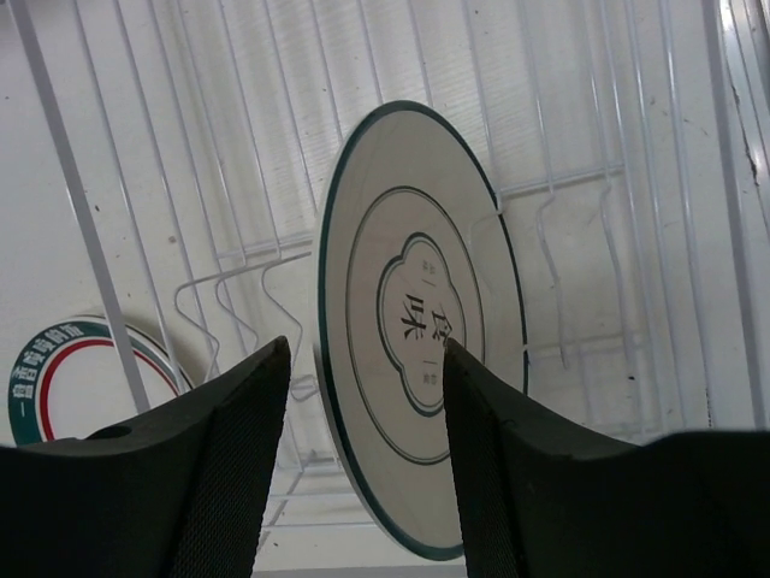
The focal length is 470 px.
does the tool need to go right to center on the white plate seen at (404,285)
Yes.
How far is the white plate seen at (404,285) beyond where the jaws currently end, along the gripper axis? (in cm) Number only.
5.2
